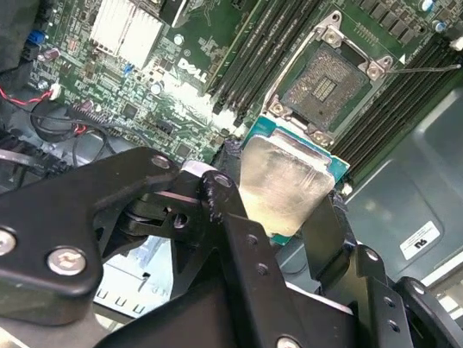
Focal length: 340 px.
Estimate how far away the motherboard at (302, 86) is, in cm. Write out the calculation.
Actual span ≈ 35.7 cm
Edges: (34, 86), (448, 86)
Span in pixels = 448 − 34 = 414 px
Depth = focal length × actual span ÷ span in pixels = 340 × 35.7 ÷ 414 = 29.3 cm
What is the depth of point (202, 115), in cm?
30.8
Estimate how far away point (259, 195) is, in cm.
14.9
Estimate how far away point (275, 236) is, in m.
0.16
